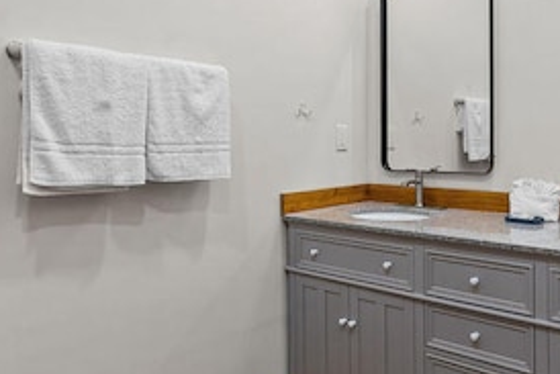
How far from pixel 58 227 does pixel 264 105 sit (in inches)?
34.3

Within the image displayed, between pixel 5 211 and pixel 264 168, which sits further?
pixel 264 168

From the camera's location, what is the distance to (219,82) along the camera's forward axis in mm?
2141

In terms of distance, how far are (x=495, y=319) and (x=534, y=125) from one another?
0.85m

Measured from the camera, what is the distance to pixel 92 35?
1.93 metres

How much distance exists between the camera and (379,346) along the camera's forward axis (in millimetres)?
2137

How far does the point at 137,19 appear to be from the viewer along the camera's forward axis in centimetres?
202

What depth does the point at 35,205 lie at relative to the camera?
1882mm

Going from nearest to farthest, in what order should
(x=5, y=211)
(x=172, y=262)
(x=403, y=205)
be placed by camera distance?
(x=5, y=211)
(x=172, y=262)
(x=403, y=205)

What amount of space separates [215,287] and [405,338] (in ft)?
2.42

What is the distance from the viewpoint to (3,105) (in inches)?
70.8

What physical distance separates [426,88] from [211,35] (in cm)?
97

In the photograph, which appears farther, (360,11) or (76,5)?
(360,11)

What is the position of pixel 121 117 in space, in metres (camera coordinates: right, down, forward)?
(-0.46, -0.22, 1.91)

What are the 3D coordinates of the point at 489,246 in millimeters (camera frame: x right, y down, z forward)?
(665, 191, 1731)

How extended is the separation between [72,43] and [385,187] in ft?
4.81

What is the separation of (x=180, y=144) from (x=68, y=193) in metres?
0.36

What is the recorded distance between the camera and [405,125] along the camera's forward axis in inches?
103

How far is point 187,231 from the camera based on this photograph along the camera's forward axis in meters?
2.20

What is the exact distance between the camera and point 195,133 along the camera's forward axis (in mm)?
2081

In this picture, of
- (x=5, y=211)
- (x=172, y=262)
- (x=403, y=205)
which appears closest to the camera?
(x=5, y=211)

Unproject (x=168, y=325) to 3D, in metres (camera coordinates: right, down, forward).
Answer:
(-0.36, 0.48, 2.18)

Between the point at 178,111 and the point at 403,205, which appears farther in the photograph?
the point at 403,205
